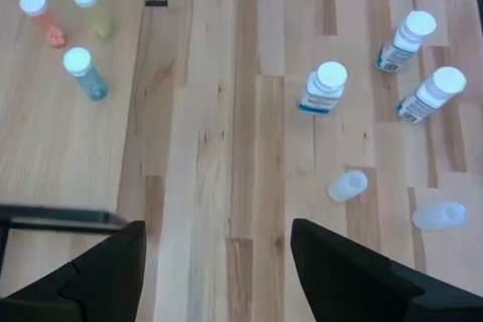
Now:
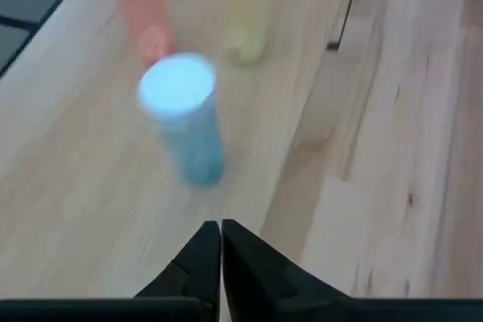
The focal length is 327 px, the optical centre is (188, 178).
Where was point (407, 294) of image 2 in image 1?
[223, 137]
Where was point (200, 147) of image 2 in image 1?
[92, 82]
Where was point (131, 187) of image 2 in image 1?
[67, 109]
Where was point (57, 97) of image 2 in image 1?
[9, 75]
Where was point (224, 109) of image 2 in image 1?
[100, 63]
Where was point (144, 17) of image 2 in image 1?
[47, 26]
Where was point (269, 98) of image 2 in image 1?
[119, 53]
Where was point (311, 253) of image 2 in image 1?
[174, 131]
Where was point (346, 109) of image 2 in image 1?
[179, 44]
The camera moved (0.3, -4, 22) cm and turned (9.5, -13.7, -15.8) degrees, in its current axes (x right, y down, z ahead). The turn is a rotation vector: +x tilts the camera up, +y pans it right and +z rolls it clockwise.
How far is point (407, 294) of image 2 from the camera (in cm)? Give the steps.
In image 1: (223, 137)
Lens distortion: small
With the camera's turn undone = (223, 137) rotated by (-9.5, 13.7, 15.8) degrees = (308, 213)
Disparity in x = 308 - 407 = -99 px
Pixels from centre = 308 - 188 = 120 px
Depth = (focal length · move right - pixels from centre · move ahead) / disparity = (327 · 0.3 - 120 · 22) / (-99) = (98.1 - 2640) / (-99) = -2541.9 / (-99) = 25.7 cm
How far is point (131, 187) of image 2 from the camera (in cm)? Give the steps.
In image 1: (67, 109)
Lens distortion: small
With the camera's turn undone = (67, 109) rotated by (-9.5, 13.7, 15.8) degrees = (165, 148)
Disparity in y = 148 - 187 = -39 px
Pixels from centre = 148 - 178 = -30 px
Depth = (focal length · move down - pixels from centre · move ahead) / disparity = (327 · (-4) - (-30) · 22) / (-39) = (-1308 - (-660)) / (-39) = -648 / (-39) = 16.6 cm
